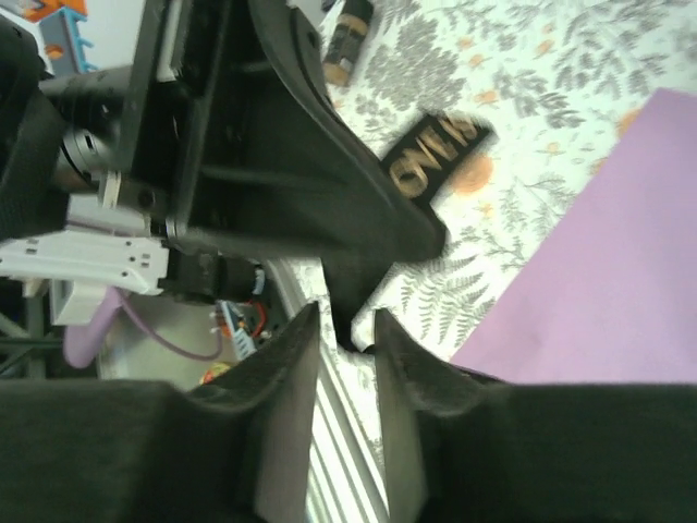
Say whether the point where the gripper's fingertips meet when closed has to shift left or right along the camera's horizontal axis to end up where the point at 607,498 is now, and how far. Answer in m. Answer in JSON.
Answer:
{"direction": "right", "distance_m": 0.019}

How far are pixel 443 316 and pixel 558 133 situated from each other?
0.195 meters

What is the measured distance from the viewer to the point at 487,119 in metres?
0.421

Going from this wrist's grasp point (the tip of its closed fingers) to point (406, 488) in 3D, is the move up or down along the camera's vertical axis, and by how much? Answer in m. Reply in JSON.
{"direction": "down", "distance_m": 0.017}

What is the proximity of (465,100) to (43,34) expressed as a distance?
1.827 ft

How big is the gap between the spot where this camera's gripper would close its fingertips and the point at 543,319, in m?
0.230

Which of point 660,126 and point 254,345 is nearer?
point 660,126

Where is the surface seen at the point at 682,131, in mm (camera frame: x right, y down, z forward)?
(218, -85, 279)

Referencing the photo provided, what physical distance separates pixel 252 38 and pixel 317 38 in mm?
37

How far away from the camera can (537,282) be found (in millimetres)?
331

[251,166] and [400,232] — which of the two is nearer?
[400,232]

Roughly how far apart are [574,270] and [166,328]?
68.9cm

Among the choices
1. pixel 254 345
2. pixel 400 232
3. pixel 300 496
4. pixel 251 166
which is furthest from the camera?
pixel 254 345

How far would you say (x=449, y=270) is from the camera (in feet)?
1.389

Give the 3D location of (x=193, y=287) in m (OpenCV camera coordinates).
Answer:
(-0.189, 0.033, 0.512)

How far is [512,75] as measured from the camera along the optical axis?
0.412 m

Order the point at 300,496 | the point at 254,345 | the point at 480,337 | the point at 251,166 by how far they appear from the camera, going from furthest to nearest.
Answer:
1. the point at 254,345
2. the point at 480,337
3. the point at 251,166
4. the point at 300,496

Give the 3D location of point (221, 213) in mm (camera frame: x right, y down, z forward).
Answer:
(-43, -16, 143)

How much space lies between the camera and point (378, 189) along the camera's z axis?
5.00 inches

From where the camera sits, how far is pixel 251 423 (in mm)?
52

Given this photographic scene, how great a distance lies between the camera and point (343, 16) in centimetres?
53.3

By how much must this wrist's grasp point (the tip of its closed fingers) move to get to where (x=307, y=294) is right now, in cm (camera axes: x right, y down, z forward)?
(-5.4, 2.6, 40.3)

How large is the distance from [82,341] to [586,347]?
0.931 m

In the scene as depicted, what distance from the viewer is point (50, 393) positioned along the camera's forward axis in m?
0.034

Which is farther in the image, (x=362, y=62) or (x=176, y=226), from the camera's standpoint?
(x=362, y=62)

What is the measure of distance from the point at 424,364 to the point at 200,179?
91 millimetres

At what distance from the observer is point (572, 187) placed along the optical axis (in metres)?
0.359
